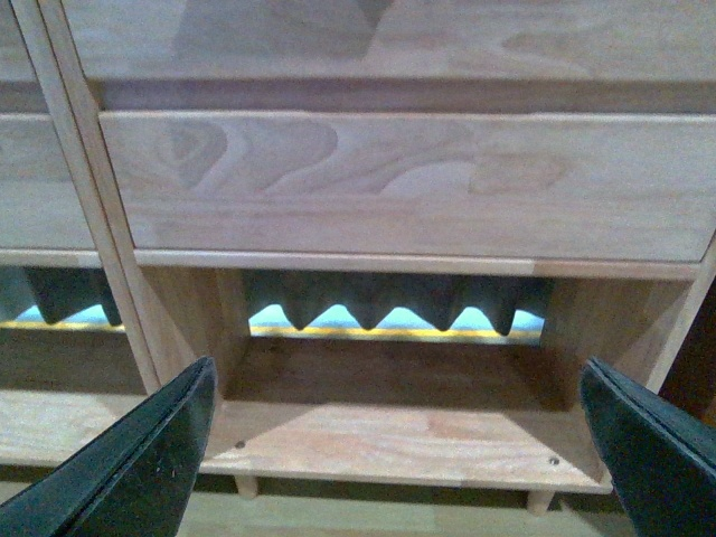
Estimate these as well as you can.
- Need to know how much deeper point (359,508) is than point (167,256). Answer in centimetres. No need to be exact. Number only.
= 30
- The bottom board at (414,442) is how far from the camera in centimetres? No need to be exact. Number only.
= 66
- Find the depth of point (68,52). Answer in centimetres. No need to be exact. Number only.
= 35
- How distant is point (307,445) from the bottom board at (414,442) in centimetres? No need to be exact. Number only.
= 16
- In this picture, how far from the camera is point (508,463) in centimetres? No need to be exact. Number only.
= 63
- Point (68,52) to point (542,84), how far in centimetres? No need to be exact. Number only.
= 38
- What distance is there between point (573,49) and point (167,256) in centimetres? No need to be exact. Number only.
= 40
- between point (307,445) and point (573,49) which is further from camera
= point (307,445)
